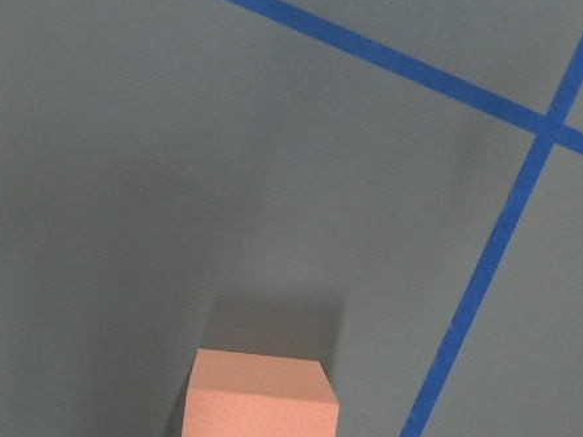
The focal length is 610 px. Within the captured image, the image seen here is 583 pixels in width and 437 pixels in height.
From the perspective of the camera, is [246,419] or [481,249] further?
[481,249]

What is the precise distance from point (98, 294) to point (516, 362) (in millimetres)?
210

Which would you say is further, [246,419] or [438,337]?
[438,337]

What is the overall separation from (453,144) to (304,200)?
77mm

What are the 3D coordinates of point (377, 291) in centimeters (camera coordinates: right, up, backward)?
(4.2, -3.6, -29.9)

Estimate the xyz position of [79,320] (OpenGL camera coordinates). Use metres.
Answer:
(-0.103, -0.050, -0.289)

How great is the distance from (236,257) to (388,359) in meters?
0.09

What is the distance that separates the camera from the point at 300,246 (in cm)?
29.6

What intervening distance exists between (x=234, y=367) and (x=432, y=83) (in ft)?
0.54

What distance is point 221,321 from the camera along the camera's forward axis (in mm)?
294

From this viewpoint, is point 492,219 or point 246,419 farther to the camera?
point 492,219

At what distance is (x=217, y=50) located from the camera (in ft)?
0.95

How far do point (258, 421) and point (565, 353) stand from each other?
0.17 metres

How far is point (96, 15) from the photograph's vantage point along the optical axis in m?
0.29

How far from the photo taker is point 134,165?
0.29 metres

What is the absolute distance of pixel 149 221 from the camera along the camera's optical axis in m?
0.29

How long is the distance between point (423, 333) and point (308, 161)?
10.2cm

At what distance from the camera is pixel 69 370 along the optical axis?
290 mm

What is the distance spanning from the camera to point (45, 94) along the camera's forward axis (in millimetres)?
285

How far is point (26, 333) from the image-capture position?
287 millimetres

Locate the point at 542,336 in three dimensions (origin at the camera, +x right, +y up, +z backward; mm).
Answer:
(125, -59, -306)
